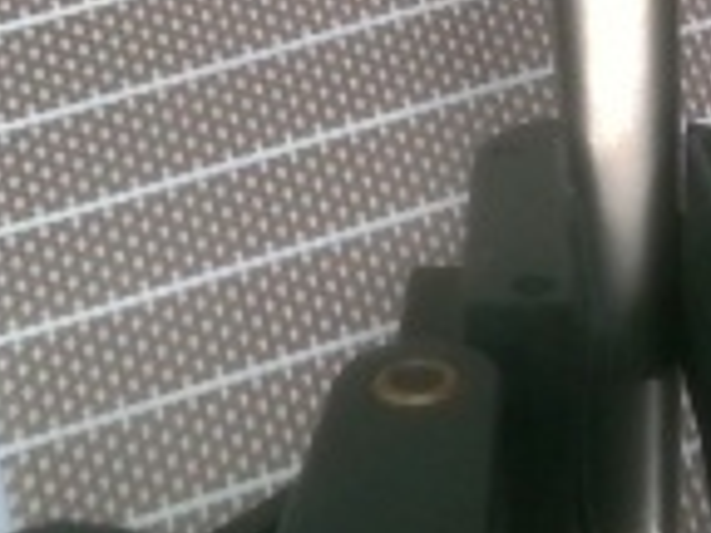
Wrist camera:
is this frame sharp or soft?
Soft and blurry

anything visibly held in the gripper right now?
Nothing that I can see

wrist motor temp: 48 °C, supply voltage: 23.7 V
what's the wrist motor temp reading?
48 °C

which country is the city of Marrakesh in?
Marrakesh is in Morocco.

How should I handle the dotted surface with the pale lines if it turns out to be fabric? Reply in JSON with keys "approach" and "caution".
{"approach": "pinch a fold or a free edge gently and lift slowly", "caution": "avoid pressing hard parts into it or snagging the weave"}

Can you tell how far the striped mat at column 219, row 96 is from the camera? A rough figure will do.
Approximately 5 inches.

